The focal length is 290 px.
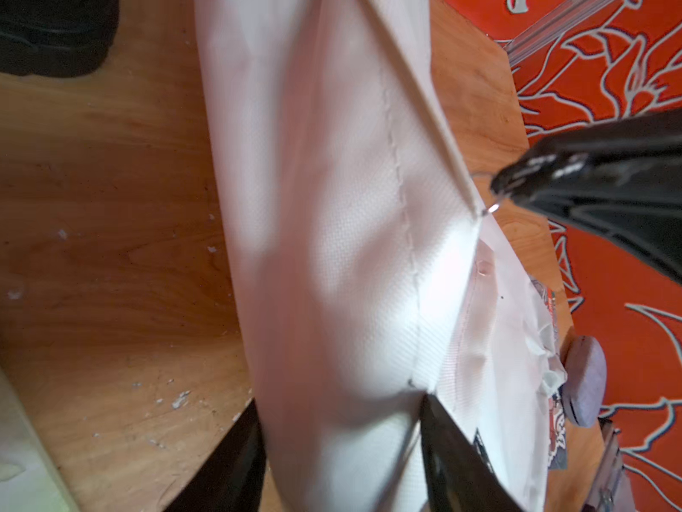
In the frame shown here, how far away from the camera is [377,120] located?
7.8cm

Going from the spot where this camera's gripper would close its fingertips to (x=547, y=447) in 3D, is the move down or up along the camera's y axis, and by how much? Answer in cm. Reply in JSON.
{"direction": "down", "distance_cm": 14.1}

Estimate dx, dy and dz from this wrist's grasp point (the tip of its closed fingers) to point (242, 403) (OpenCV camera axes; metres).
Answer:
(-0.056, 0.031, 0.069)

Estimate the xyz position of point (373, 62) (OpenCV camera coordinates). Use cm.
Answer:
(0.9, -5.0, 7.8)

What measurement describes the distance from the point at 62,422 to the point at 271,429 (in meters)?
0.10

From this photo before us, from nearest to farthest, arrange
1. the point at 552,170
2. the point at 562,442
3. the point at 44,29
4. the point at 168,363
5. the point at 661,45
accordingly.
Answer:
the point at 552,170, the point at 44,29, the point at 168,363, the point at 562,442, the point at 661,45

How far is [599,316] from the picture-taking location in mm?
560

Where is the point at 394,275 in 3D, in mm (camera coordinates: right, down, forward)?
(14, 5, 75)

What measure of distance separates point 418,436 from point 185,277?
0.14 m

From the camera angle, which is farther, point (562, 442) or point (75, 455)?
point (562, 442)

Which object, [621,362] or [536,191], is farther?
[621,362]

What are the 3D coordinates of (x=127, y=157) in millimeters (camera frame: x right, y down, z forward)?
(-112, -49, 150)

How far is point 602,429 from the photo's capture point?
557 mm

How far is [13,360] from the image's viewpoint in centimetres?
11.7

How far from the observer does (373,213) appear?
0.08 m

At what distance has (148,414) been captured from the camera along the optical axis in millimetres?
140

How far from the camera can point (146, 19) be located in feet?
0.54

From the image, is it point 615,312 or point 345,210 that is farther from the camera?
point 615,312

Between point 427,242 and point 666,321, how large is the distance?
0.69 m

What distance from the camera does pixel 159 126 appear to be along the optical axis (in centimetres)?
16.1

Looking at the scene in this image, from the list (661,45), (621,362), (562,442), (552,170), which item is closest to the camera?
(552,170)

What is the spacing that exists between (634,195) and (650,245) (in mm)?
33

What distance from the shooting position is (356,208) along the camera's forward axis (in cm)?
7.8

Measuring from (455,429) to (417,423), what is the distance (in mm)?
14

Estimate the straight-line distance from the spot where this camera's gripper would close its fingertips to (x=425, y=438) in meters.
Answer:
0.03

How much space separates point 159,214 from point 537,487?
38.3 centimetres

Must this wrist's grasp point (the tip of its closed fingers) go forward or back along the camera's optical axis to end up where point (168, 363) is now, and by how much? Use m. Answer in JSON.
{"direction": "forward", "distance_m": 0.051}
